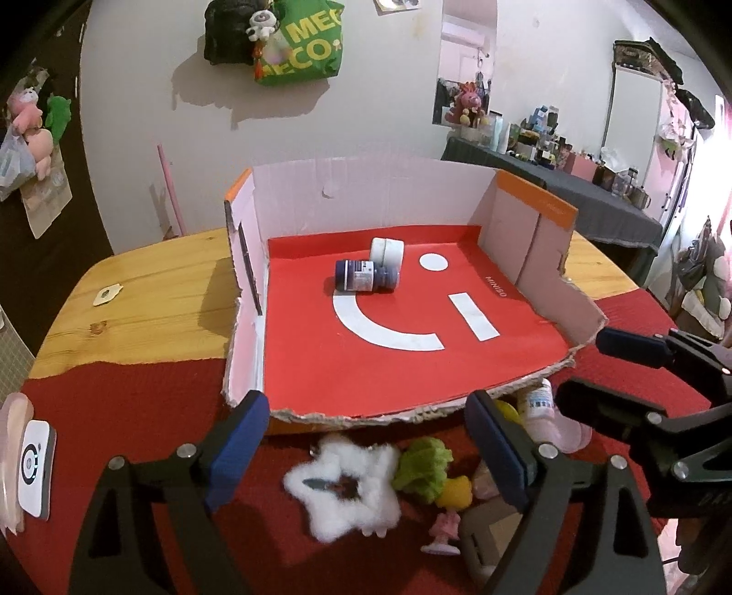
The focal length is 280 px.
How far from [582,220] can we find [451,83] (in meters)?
0.85

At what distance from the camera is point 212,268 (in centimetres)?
29.9

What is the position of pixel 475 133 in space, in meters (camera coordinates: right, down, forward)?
(0.497, -0.825, 1.002)

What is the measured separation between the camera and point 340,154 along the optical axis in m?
1.09

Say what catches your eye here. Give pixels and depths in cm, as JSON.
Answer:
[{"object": "white jar", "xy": [387, 251], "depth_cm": 26.1}, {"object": "wooden counter", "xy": [147, 311], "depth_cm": 24.0}, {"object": "fluffy white star", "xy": [348, 492], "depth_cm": 13.2}, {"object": "dark blue jar", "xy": [364, 276], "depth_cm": 24.7}, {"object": "green plush", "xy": [423, 462], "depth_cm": 12.5}]

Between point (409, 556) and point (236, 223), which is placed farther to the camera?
point (236, 223)

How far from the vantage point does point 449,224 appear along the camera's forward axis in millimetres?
318

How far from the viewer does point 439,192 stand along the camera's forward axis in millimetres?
288

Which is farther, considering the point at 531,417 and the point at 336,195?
the point at 336,195

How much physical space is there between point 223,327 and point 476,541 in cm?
25.1

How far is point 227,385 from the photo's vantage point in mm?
127

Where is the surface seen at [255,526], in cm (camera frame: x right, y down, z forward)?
(-6.2, 11.8, 11.6)

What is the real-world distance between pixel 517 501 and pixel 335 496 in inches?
3.93

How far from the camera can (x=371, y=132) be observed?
1043mm

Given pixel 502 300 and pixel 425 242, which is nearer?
pixel 502 300

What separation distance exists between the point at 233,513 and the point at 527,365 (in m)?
0.23

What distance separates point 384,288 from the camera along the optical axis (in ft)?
0.88

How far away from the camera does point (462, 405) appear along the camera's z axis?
0.13 metres
